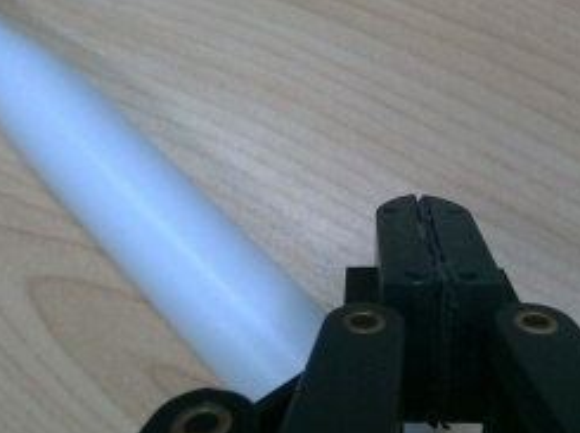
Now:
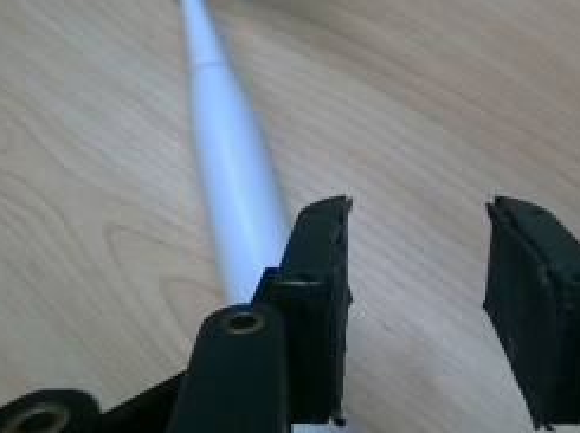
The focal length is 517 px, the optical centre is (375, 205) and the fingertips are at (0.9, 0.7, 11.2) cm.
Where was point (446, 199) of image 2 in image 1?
[395, 132]
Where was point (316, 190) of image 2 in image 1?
[224, 142]
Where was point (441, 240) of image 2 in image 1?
[393, 184]
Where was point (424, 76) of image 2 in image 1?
out of view
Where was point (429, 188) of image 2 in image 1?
[372, 120]
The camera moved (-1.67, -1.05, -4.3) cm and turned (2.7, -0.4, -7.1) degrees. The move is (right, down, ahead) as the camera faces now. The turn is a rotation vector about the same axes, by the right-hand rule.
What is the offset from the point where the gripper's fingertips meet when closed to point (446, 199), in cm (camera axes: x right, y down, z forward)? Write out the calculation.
In image 1: (395, 132)
Lens distortion: small
Without the rotation = (395, 132) rotated by (-2.7, 0.4, 7.1) degrees = (406, 160)
Shift in x = 406 - 446 = -40 px
Pixels from centre = 406 - 375 = 31 px
Depth = (focal length * move right - pixels from centre * move ahead) / shift = (517 * (-1.67) - 31 * (-4.3)) / (-40) = (-863.39 - (-133.3)) / (-40) = -730.09 / (-40) = 18.3 cm
Right of the camera = (x - centre x) * depth / focal length = (446 - 375) * 18.3 / 517 = 2.5 cm
Down from the camera = (y - centre y) * depth / focal length = (199 - 205) * 18.3 / 517 = -0.2 cm
From the fingertips = (right, down, depth) - fingertips = (2.5, -0.2, 18.3) - (0.9, 0.7, 11.2) = (1.6, -0.9, 7.1) cm
Would closing now pinch that exact spot? no
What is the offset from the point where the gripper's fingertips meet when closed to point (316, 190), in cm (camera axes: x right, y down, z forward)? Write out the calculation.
In image 1: (224, 142)
Lens distortion: small
Without the rotation = (224, 142) rotated by (-2.7, 0.4, 7.1) degrees = (236, 149)
Shift in x = 236 - 316 = -80 px
Pixels from centre = 236 - 375 = -139 px
Depth = (focal length * move right - pixels from centre * move ahead) / shift = (517 * (-1.67) - (-139) * (-4.3)) / (-80) = (-863.39 - 597.7) / (-80) = -1461.09 / (-80) = 18.3 cm
Right of the camera = (x - centre x) * depth / focal length = (316 - 375) * 18.3 / 517 = -2.1 cm
Down from the camera = (y - centre y) * depth / focal length = (190 - 205) * 18.3 / 517 = -0.5 cm
From the fingertips = (right, down, depth) - fingertips = (-2.1, -0.5, 18.3) - (0.9, 0.7, 11.2) = (-3.0, -1.2, 7.1) cm
Would closing now pinch that exact spot? no
